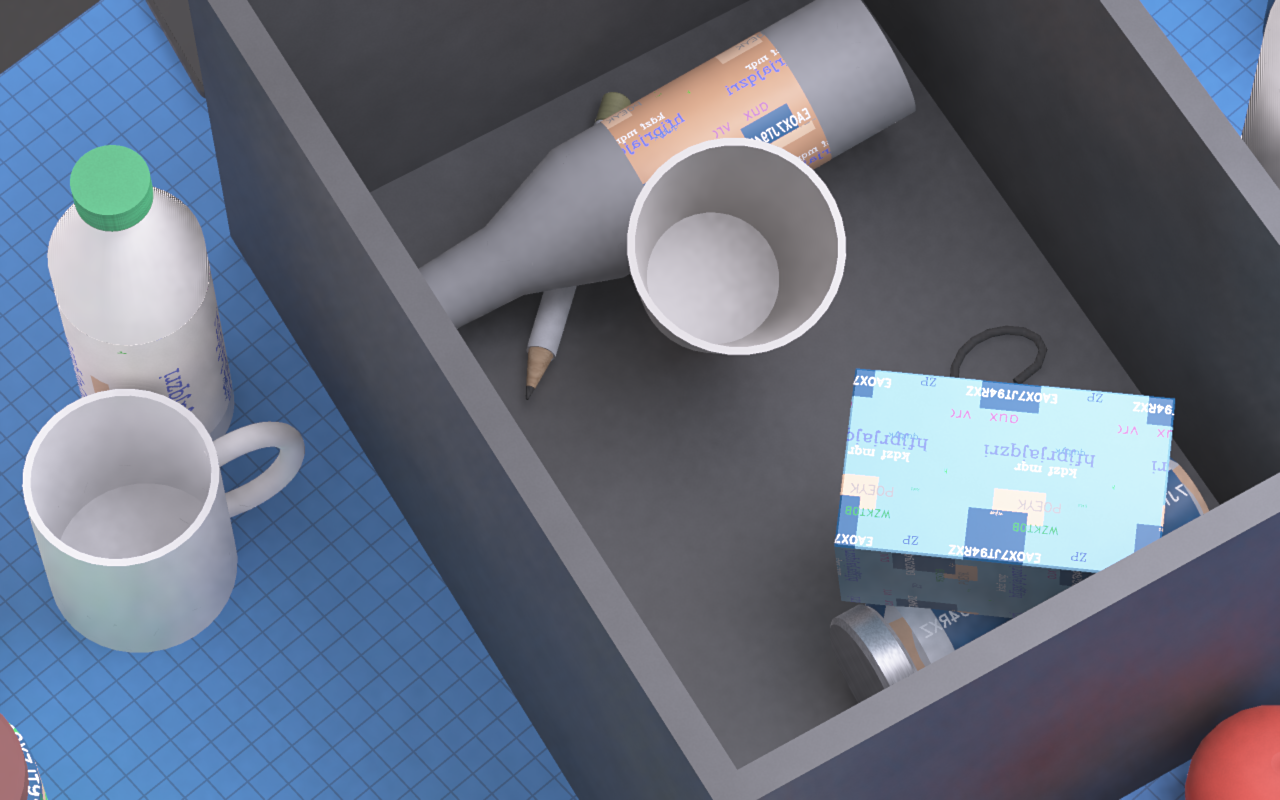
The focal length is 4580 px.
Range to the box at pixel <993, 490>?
1.71 m

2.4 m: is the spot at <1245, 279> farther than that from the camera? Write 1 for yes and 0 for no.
0

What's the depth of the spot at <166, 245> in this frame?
1.74 m

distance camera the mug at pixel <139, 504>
1.86 m

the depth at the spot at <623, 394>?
1.88 m

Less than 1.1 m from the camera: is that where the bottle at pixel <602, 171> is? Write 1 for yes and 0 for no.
0

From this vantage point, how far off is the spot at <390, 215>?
1.92 m

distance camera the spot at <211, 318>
1.80 m

